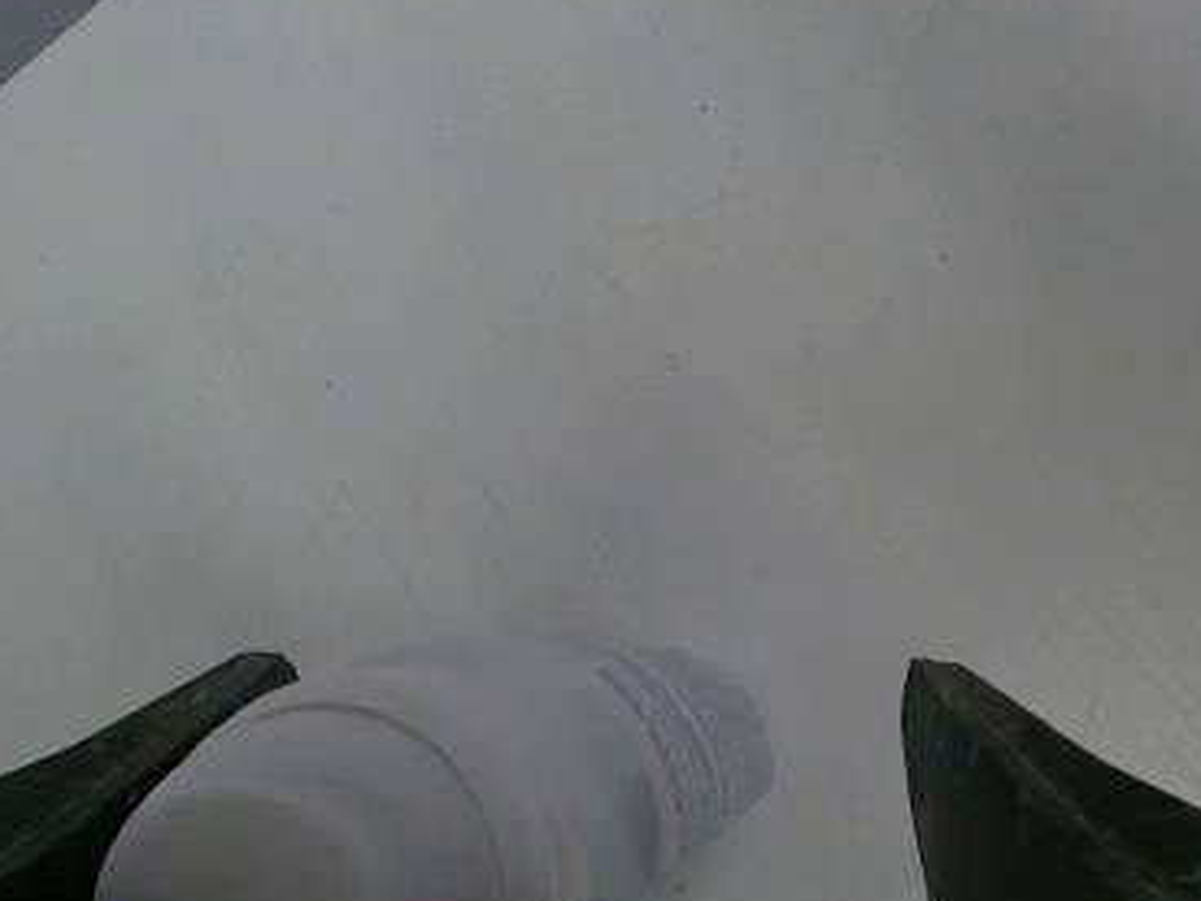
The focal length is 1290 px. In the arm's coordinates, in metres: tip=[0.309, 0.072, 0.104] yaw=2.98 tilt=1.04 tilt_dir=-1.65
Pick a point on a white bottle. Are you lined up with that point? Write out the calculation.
White bottle: pixel (399, 866)
Going straight down, the gripper lands at: (595, 688)
Gap right in the picture ≈ -0.003 m
Gap up in the picture ≈ -0.015 m
Picture right, in the arm's axes = (cos(yaw), sin(yaw)) = (cos(2.98), sin(2.98)) = (-0.987, 0.161)
Picture up, in the arm's axes = (-sin(yaw), cos(yaw)) = (-0.161, -0.987)
Move = gap right · picture right + gap up · picture up = -0.003 · (-0.987, 0.161) + (-0.015) · (-0.161, -0.987) = (0.005, 0.014) m
Goal = tip + move = (0.309, 0.072) + (0.005, 0.014) = (0.314, 0.086) m
Length of the move = √(0.005² + 0.014²) = 0.015 m
Lined up (within 0.02 m)? 0.015 < 0.02, so yes
